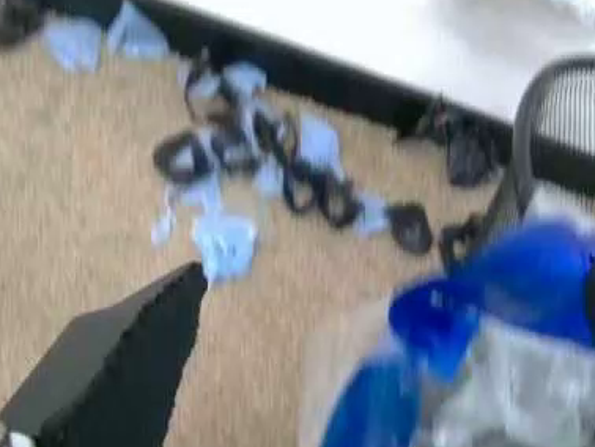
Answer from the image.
Operator: How far back from the lens is the spot at (373, 14)?
Robot: Somewhere near 560 mm.
Operator: Which one's further back, the spot at (11, 310) or the spot at (303, 142)?
Robot: The more distant is the spot at (303, 142).
Operator: how much deeper in the frame is the spot at (383, 224) than the spot at (218, 310)
Robot: By about 91 mm.
Operator: Need depth of the spot at (57, 92) from the camera.
Robot: It's roughly 549 mm from the lens.
Operator: How far from the camera would you say the spot at (126, 194) is?
Robot: Depth: 506 mm.
